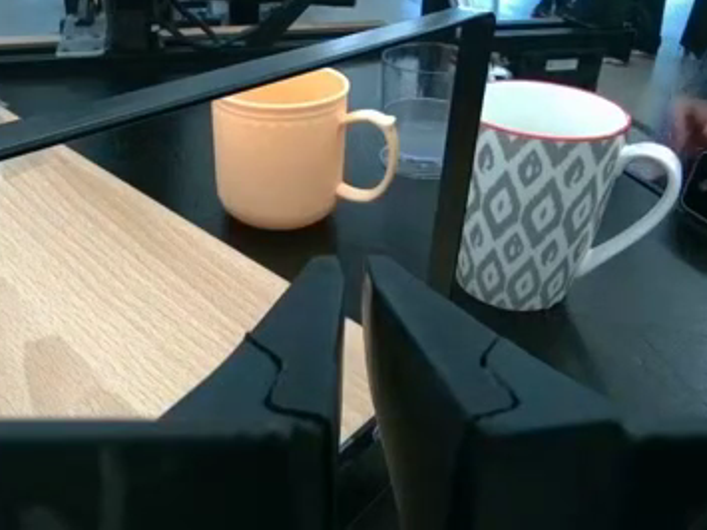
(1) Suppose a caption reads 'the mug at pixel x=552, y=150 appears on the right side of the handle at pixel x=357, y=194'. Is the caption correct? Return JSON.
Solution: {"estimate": "yes"}
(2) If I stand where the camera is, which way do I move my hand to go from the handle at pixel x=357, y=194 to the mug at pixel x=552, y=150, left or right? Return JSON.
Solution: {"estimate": "right"}
